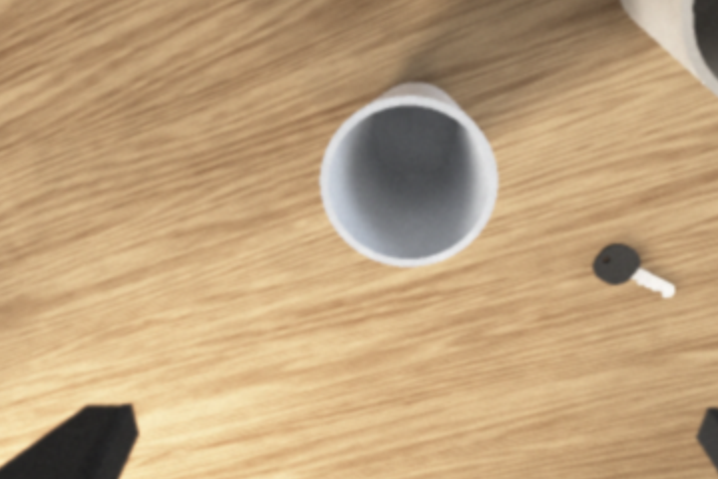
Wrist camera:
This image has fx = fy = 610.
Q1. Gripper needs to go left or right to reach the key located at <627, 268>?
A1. Right for the key located at <627, 268>.

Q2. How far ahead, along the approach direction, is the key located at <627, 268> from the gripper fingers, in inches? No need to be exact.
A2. About 8 in, forward only.

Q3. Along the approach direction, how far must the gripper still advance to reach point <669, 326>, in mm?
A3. 200 mm more.

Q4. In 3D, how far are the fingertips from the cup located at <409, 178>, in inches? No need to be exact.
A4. Around 8 in, I'd say.

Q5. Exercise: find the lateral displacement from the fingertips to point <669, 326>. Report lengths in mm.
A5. 159 mm right.

